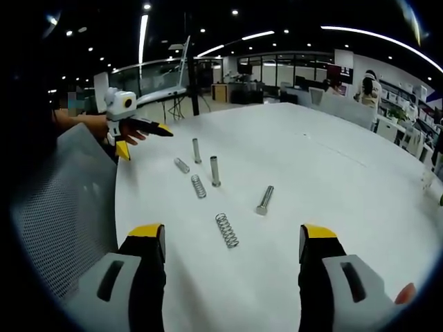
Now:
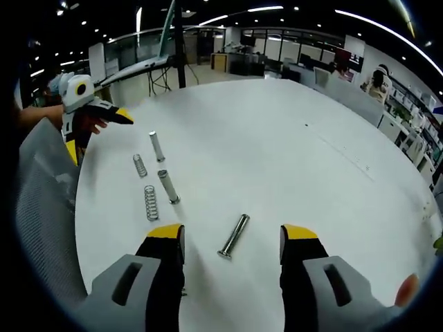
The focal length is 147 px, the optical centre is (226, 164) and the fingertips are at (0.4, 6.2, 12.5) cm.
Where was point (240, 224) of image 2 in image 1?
[268, 190]
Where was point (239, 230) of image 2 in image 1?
[268, 194]
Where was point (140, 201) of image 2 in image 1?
[188, 187]
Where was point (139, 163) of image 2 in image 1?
[181, 164]
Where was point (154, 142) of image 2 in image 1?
[195, 146]
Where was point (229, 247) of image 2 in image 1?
[263, 204]
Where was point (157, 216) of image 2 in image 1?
[205, 195]
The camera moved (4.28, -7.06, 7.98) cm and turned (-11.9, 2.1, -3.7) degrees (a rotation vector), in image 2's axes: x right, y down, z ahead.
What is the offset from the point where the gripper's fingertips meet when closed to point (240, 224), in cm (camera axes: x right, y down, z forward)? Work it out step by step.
In image 1: (268, 190)
Lens distortion: small
With the camera's turn undone = (268, 190) rotated by (11.9, -2.1, 3.7) degrees = (261, 162)
Parallax in y = 162 - 224 = -62 px
Pixels from centre = 162 - 164 = -2 px
Depth = (focal length × move down - pixels from centre × move ahead) / parallax = (147 × (-7.06) - (-2) × 7.98) / (-62) = (-1037.82 - (-15.96)) / (-62) = -1021.86 / (-62) = 16.5 cm
Right of the camera ≈ 1.6 cm
Down from the camera ≈ 7.1 cm
Offset = (right, down, depth) - fingertips = (1.6, 7.1, 16.5) - (0.4, 6.2, 12.5) = (1.2, 0.9, 4.0) cm
Is that point where the fingertips would close? no
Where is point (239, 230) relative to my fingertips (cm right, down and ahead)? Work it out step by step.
In image 1: (268, 194)
Lens distortion: small
With the camera's turn undone = (268, 194) rotated by (11.9, -2.1, 3.7) degrees = (260, 165)
Parallax in y = 165 - 230 = -65 px
Pixels from centre = 165 - 164 = 1 px
Depth = (focal length × move down - pixels from centre × move ahead) / parallax = (147 × (-7.06) - 1 × 7.98) / (-65) = (-1037.82 - 7.98) / (-65) = -1045.8 / (-65) = 16.1 cm
Right of the camera ≈ 1.5 cm
Down from the camera ≈ 7.9 cm
Offset = (right, down, depth) - fingertips = (1.5, 7.9, 16.1) - (0.4, 6.2, 12.5) = (1.1, 1.7, 3.6) cm
Is that point where the fingertips would close? no
